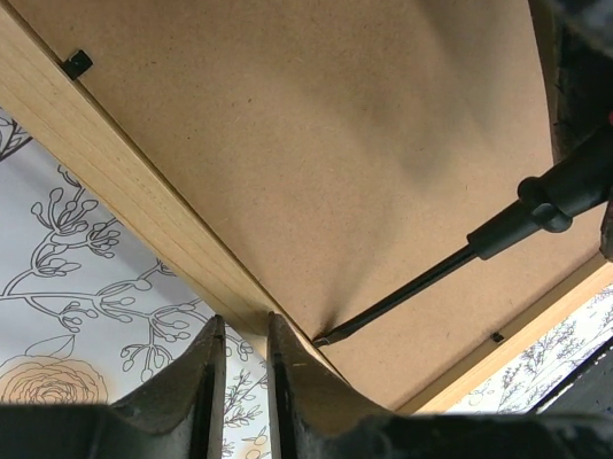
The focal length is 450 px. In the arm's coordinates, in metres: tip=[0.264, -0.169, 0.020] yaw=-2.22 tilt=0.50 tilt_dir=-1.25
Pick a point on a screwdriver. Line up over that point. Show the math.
Screwdriver: pixel (579, 184)
Where the gripper would land: (244, 324)
Offset right in the picture ~ 0.067 m
Offset up in the picture ~ 0.055 m
Picture right, in the arm's axes = (cos(yaw), sin(yaw)) = (cos(-2.22), sin(-2.22)) = (-0.605, -0.797)
Picture up, in the arm's axes = (-sin(yaw), cos(yaw)) = (0.797, -0.605)
Move = offset right * picture right + offset up * picture up = 0.067 * (-0.605, -0.797) + 0.055 * (0.797, -0.605) = (0.003, -0.087) m
Target = tip + move = (0.264, -0.169) + (0.003, -0.087) = (0.267, -0.256) m
Distance to move = sqrt(0.003**2 + (-0.087)**2) = 0.087 m
Lined up already (within 0.02 m)? 0.087 >= 0.02, so no
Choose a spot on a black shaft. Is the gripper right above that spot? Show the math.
Black shaft: pixel (454, 262)
Where the gripper would land: (244, 324)
Offset right in the picture ~ 0.057 m
Offset up in the picture ~ 0.027 m
Picture right, in the arm's axes = (cos(yaw), sin(yaw)) = (cos(-2.22), sin(-2.22)) = (-0.605, -0.797)
Picture up, in the arm's axes = (-sin(yaw), cos(yaw)) = (0.797, -0.605)
Move = offset right * picture right + offset up * picture up = 0.057 * (-0.605, -0.797) + 0.027 * (0.797, -0.605) = (-0.013, -0.062) m
Target = tip + move = (0.264, -0.169) + (-0.013, -0.062) = (0.251, -0.231) m
Distance to move = sqrt((-0.013)**2 + (-0.062)**2) = 0.063 m
Lined up (within 0.02 m)? 0.063 >= 0.02, so no
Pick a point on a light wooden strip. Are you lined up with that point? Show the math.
Light wooden strip: pixel (591, 278)
Where the gripper would land: (244, 324)
Offset right in the picture ~ 0.162 m
Offset up in the picture ~ -0.009 m (as if seen from straight overhead; perspective puts the point's pixel above the landing spot)
Picture right, in the arm's axes = (cos(yaw), sin(yaw)) = (cos(-2.22), sin(-2.22)) = (-0.605, -0.797)
Picture up, in the arm's axes = (-sin(yaw), cos(yaw)) = (0.797, -0.605)
Move = offset right * picture right + offset up * picture up = 0.162 * (-0.605, -0.797) + (-0.009) * (0.797, -0.605) = (-0.105, -0.124) m
Target = tip + move = (0.264, -0.169) + (-0.105, -0.124) = (0.159, -0.293) m
Distance to move = sqrt((-0.105)**2 + (-0.124)**2) = 0.162 m
Lined up (within 0.02 m)? 0.162 >= 0.02, so no
